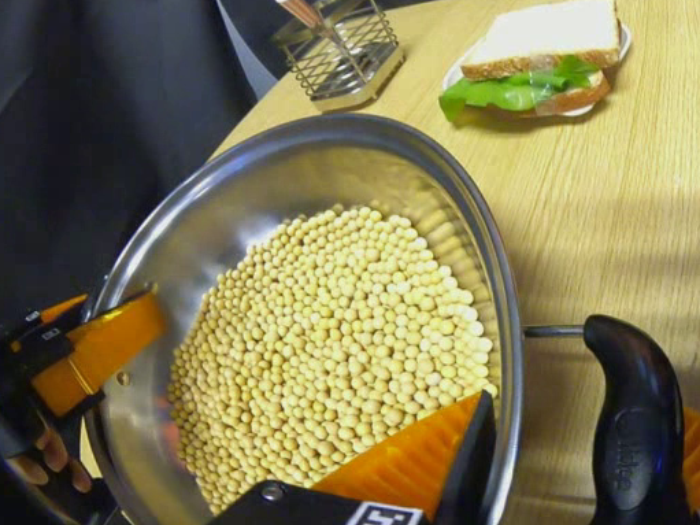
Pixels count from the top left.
what depth is the point at (626, 84) at
Report lengths in millimetres.
Answer:
about 246 mm
Tell me the distance from the viewpoint to the table near (662, 158). Report lengths in millimetres.
Answer:
about 197 mm
Quick one: the point at (215, 214) or the point at (269, 22), which is farther out from the camera?
Answer:
the point at (269, 22)
Which lies at a shorter distance from the camera: the point at (502, 284) or the point at (221, 272)?
Answer:
the point at (502, 284)
Would you say the point at (503, 278) sits under 200 mm away from the camera? Yes or no?
Answer:
yes
From the camera's point of view, is the point at (180, 240) more than 430 mm away? Yes or no?
Answer:
no
What's the straight distance from the point at (502, 284) over to the table near (662, 158)? Report lengths in millimetres.
Answer:
about 164 mm
